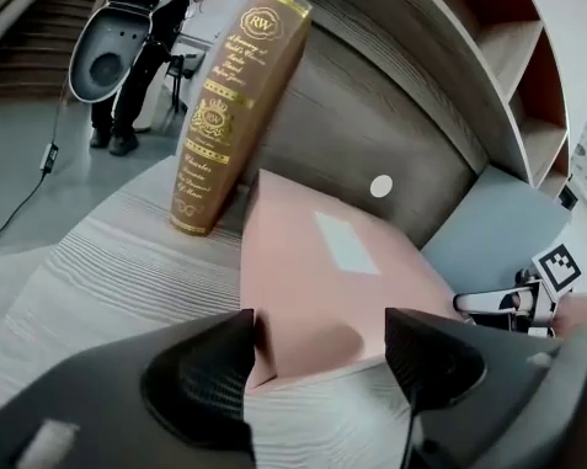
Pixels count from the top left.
Where in the image do you see the thick brown book, and how far from the camera (in cm)? (Use "n/a" if it's out of view.)
(223, 111), 11.7 centimeters
Compute the depth of the spot at pixel (231, 161) in camera coordinates. I need it in cm.
It's about 15.1 centimeters away.
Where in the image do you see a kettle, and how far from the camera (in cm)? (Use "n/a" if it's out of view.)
n/a
